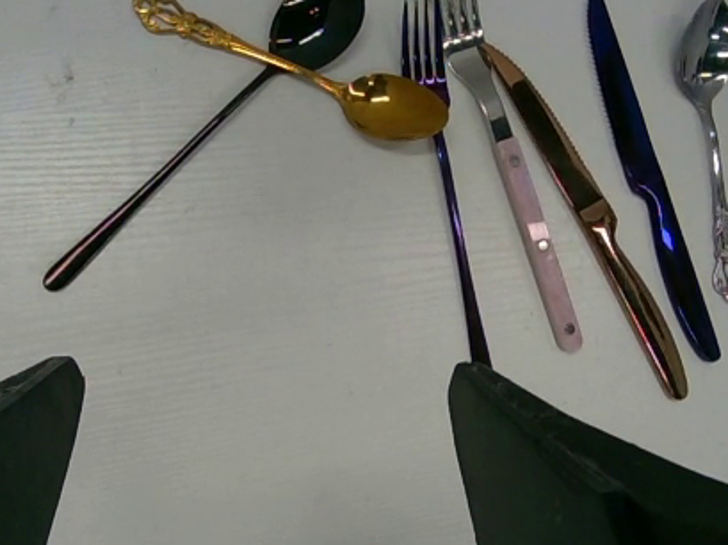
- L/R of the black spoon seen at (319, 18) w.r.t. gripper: right
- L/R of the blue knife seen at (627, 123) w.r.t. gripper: right
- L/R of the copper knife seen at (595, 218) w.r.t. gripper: right
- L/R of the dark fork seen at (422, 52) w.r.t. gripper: right
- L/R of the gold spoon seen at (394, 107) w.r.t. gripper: right
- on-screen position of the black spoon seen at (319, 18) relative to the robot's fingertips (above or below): above
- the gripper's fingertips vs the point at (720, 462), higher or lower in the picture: higher
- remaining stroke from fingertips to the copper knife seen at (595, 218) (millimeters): 183
